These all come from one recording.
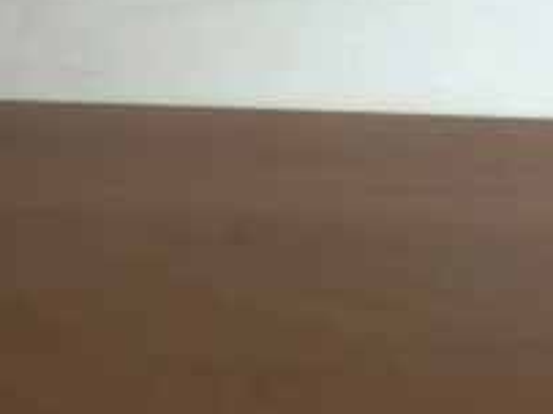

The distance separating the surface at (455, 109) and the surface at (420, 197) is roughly 129 mm.
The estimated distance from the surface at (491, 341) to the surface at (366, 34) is 259 mm.
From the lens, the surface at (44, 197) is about 494 mm away.
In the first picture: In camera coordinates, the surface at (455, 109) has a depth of 652 mm.
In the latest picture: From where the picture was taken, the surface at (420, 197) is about 545 mm away.
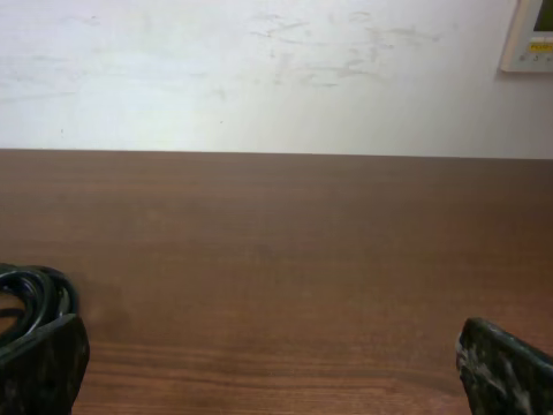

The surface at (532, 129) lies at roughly 618 mm from the camera.
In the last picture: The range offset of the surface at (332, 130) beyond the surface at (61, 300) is 302 mm.
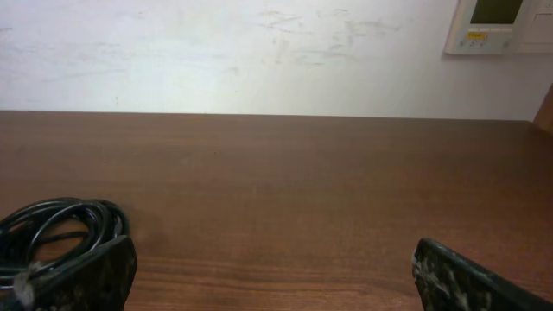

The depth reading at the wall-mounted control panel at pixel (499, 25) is 530 mm.
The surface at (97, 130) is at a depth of 565 mm.
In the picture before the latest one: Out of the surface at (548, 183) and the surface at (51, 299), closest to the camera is the surface at (51, 299).
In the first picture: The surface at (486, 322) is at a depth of 442 mm.
